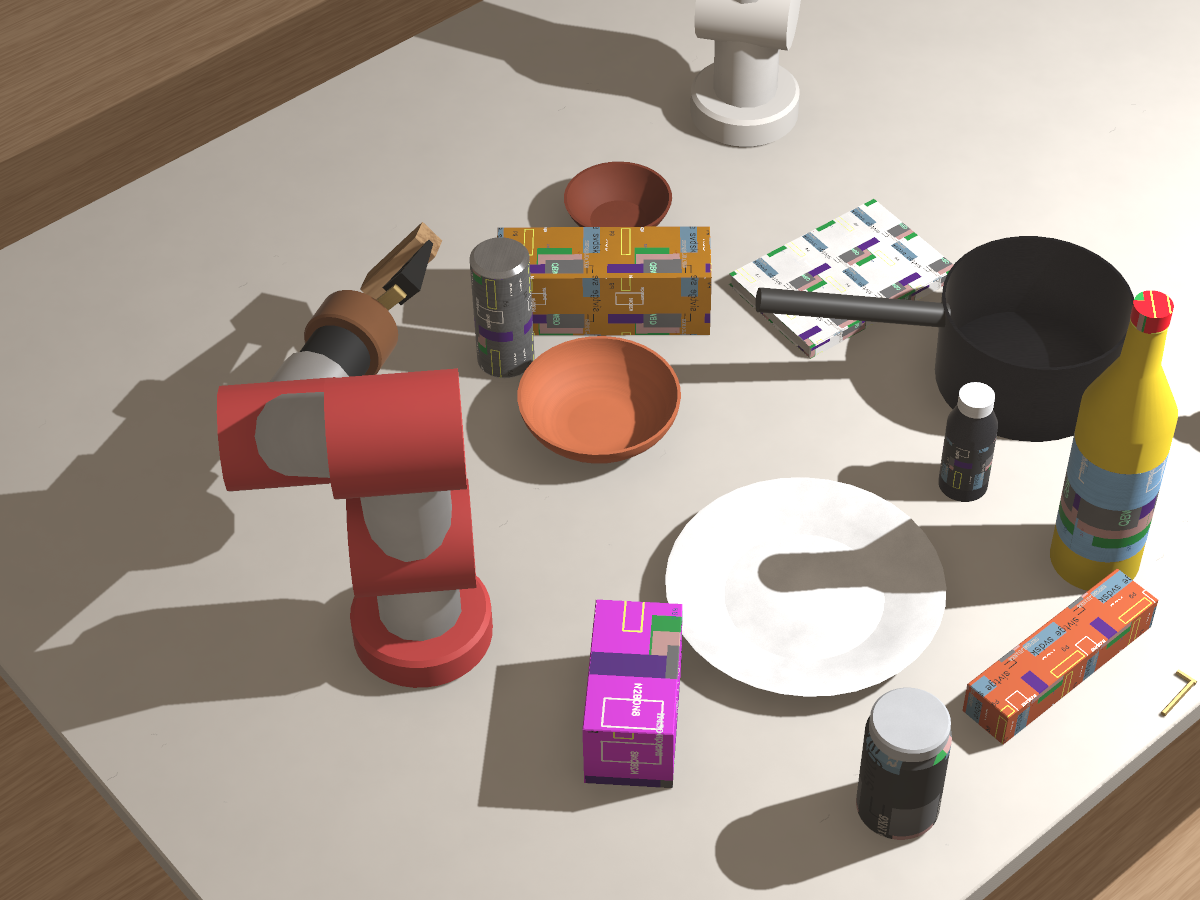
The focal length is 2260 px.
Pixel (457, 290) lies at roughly 2.2 meters from the camera.
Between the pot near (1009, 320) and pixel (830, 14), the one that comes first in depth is the pot near (1009, 320).
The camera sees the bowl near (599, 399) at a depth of 2.1 meters.
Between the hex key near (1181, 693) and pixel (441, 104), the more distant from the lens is pixel (441, 104).
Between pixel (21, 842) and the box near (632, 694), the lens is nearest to the box near (632, 694).
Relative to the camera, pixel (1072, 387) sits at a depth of 2.0 meters.
